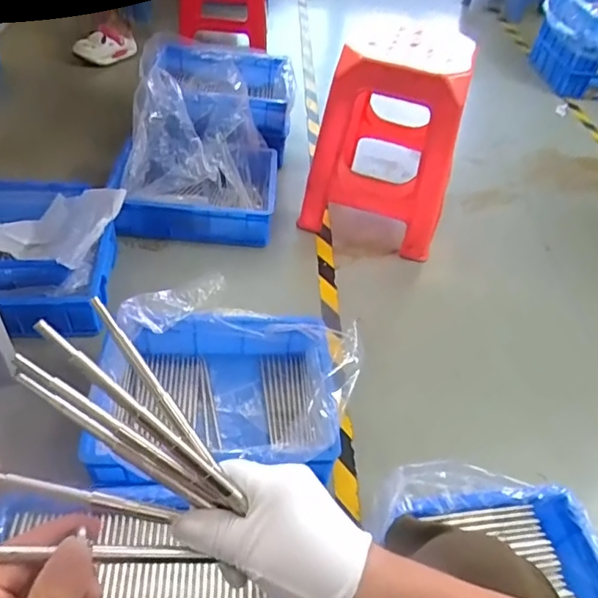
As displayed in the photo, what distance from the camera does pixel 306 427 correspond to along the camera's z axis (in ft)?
2.94

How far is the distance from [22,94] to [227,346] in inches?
42.51

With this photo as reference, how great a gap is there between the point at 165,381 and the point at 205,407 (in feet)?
0.32

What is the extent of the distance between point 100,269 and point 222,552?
0.95 metres

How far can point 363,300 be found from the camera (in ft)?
5.12

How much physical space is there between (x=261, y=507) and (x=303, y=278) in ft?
4.17

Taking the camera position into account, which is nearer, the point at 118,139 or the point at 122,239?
the point at 122,239

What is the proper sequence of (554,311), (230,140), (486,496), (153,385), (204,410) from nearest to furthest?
(153,385), (486,496), (204,410), (554,311), (230,140)

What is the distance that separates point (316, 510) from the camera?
0.32m

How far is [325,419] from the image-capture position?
88.4 centimetres

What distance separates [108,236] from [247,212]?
0.33 meters

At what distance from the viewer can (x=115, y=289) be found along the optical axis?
1.36 m

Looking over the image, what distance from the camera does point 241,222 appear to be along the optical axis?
135.4 centimetres

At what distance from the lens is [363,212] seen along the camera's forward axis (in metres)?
1.47

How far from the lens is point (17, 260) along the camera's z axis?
1060mm

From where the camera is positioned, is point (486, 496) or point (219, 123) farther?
point (219, 123)

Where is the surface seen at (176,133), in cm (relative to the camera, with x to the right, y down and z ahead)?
(-31.7, -42.9, 139.7)

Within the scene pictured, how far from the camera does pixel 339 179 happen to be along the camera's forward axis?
1.47 m

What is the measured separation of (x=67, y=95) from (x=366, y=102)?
881 mm

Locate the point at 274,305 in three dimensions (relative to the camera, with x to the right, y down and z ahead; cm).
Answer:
(-7.3, 1.8, 160.0)

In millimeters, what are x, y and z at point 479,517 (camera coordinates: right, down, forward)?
(269, 325, 806)

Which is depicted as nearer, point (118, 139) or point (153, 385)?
point (153, 385)

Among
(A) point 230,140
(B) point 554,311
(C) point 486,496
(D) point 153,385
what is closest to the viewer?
(D) point 153,385
